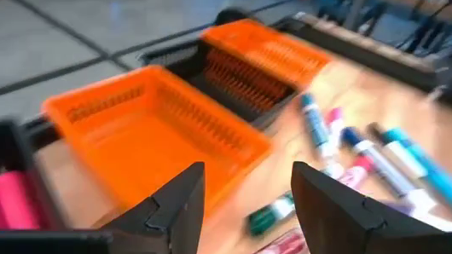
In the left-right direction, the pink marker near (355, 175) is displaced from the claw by 4.7 in right.
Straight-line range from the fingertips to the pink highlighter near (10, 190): 7.1 in.
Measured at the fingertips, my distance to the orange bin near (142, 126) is 7.9 in.
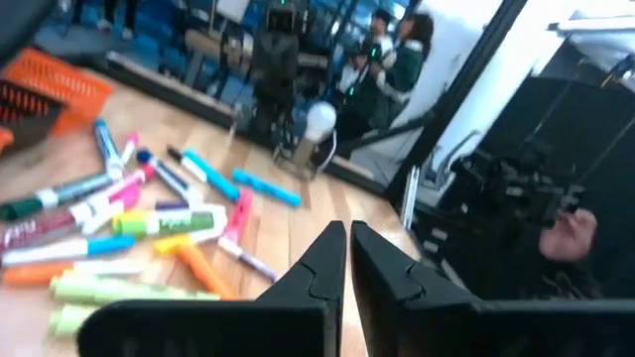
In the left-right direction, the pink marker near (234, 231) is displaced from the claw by 4.4 in left.
